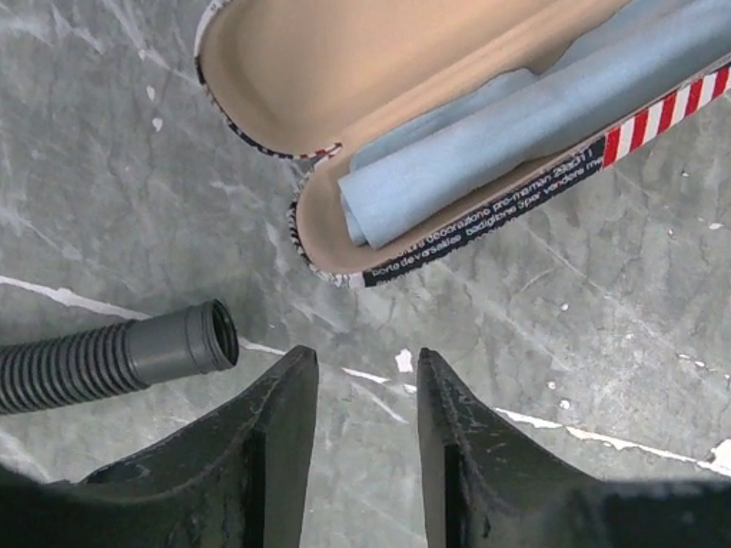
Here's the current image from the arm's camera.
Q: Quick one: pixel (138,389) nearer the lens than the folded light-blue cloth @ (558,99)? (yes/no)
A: no
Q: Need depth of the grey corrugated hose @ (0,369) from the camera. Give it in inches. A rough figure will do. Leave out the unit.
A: 8
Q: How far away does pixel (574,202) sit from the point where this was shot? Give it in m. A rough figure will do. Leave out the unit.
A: 0.21
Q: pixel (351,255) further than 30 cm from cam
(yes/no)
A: no
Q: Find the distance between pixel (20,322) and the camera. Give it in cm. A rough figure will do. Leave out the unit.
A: 24
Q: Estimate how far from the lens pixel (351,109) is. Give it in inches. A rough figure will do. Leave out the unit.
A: 8
